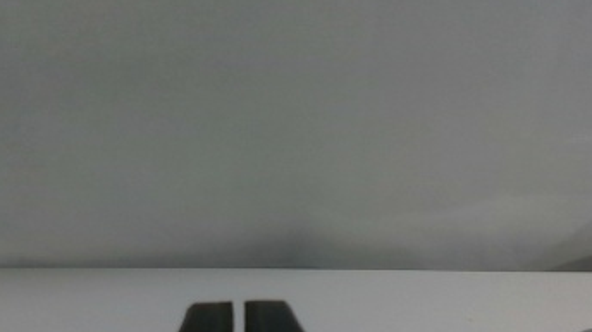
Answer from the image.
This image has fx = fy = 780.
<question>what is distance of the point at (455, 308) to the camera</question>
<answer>around 588 millimetres</answer>
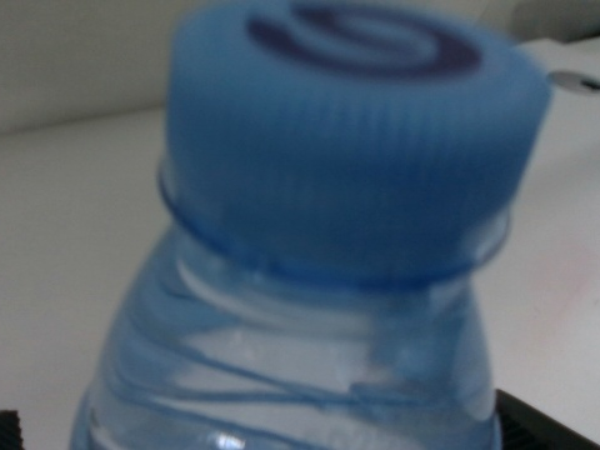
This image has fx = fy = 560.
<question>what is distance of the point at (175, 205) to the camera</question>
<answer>around 308 millimetres</answer>
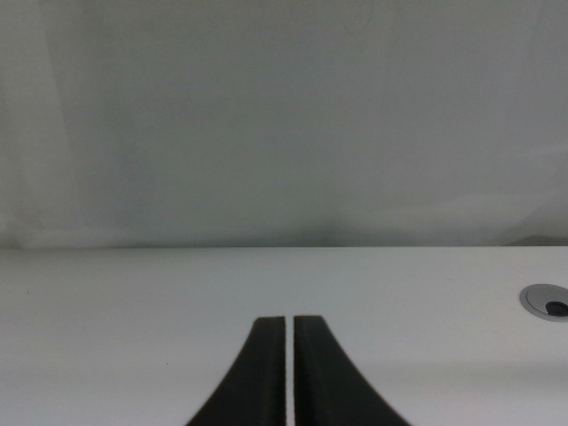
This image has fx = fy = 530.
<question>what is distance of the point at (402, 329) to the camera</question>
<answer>around 495 millimetres</answer>
